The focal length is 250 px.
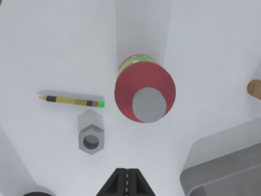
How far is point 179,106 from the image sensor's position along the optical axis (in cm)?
38.6

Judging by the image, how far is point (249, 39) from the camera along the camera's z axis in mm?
362

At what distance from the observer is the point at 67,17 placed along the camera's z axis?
13.75 inches

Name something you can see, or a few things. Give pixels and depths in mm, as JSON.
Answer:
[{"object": "cylinder", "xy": [255, 88], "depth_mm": 357}, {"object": "bottle", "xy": [143, 83], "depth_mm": 235}, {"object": "pen", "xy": [72, 101], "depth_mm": 371}, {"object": "nut", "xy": [89, 146], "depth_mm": 389}]

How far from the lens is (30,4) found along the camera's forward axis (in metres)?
0.34

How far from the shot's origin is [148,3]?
347 millimetres

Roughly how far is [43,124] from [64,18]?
0.543 feet

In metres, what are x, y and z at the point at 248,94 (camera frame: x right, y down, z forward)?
(0.184, -0.006, 0.383)

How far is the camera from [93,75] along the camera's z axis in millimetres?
371

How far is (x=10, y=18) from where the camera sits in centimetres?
34.8

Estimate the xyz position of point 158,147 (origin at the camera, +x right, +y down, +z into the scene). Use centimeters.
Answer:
(4.6, 8.1, 40.3)

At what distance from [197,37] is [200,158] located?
0.649 ft

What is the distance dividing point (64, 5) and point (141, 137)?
23.1 centimetres

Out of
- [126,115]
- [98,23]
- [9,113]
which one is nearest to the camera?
[126,115]

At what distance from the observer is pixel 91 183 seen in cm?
41.8

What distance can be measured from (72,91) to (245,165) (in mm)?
283

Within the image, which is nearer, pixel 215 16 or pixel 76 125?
pixel 215 16

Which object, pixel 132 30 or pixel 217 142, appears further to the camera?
pixel 217 142
